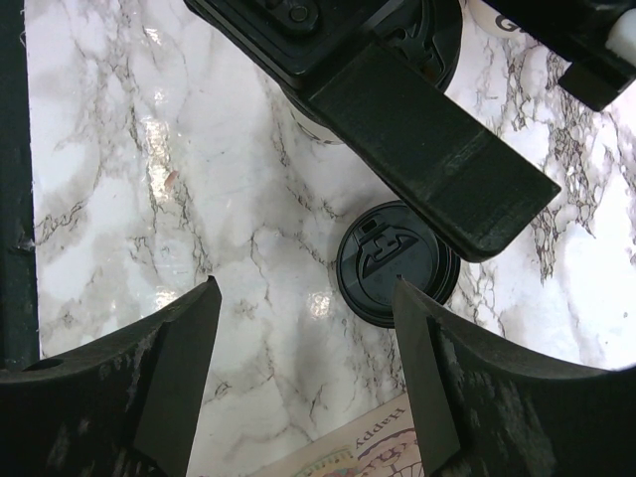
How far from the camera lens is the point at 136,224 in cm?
27.2

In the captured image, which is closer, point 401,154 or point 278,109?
point 401,154

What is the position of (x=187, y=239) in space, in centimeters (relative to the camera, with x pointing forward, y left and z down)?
(27.7, 9.5, 0.0)

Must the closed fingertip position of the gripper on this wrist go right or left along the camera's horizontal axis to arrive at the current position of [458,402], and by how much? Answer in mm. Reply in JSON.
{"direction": "right", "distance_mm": 35}

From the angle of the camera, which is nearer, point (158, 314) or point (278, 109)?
point (158, 314)

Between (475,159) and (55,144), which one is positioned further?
(55,144)

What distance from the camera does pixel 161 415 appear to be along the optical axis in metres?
0.095

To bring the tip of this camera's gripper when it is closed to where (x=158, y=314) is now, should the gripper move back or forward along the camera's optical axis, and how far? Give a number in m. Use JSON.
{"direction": "back", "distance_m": 0.039}

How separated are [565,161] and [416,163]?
0.297m

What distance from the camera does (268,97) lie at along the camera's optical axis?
278 mm

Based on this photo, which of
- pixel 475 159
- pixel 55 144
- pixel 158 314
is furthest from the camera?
pixel 55 144

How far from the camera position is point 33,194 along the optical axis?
26.4 centimetres

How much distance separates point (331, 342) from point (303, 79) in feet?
0.784

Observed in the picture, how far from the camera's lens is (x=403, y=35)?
165 millimetres

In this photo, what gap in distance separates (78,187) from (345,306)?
0.677ft

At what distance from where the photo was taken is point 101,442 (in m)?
0.070

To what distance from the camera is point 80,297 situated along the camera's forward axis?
0.270 meters

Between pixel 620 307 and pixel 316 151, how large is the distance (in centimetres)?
28.4

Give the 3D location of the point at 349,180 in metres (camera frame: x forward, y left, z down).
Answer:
(0.289, -0.021, -0.044)

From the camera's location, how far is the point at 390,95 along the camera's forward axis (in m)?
0.080

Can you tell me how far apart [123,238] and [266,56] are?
0.759 feet

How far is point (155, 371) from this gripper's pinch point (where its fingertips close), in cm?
6.7

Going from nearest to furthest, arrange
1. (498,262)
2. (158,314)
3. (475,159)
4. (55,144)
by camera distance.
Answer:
1. (475,159)
2. (158,314)
3. (55,144)
4. (498,262)

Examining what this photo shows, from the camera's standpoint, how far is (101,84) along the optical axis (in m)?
0.265

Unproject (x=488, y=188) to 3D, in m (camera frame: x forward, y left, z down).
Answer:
(0.073, -0.032, -0.010)

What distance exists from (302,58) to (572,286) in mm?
324

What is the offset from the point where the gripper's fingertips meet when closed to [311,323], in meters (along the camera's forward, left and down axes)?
(0.142, 0.001, 0.042)
